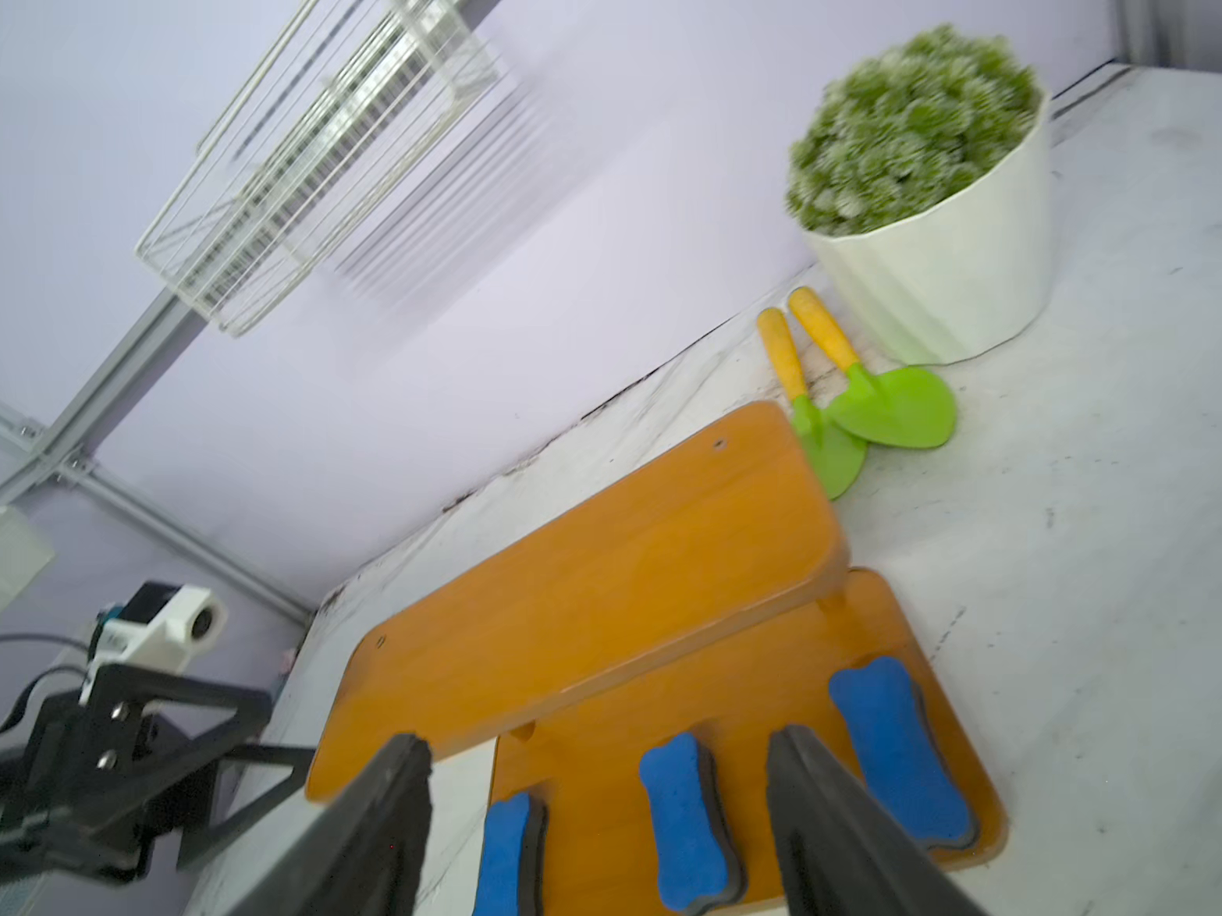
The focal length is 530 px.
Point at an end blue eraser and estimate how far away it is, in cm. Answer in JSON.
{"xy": [495, 905], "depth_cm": 29.9}
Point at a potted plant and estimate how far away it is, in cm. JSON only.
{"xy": [917, 200], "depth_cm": 29.9}
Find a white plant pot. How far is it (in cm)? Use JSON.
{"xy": [943, 281], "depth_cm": 31.5}
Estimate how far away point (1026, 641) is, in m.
0.248
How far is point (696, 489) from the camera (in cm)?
23.2
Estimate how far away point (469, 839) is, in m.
0.379
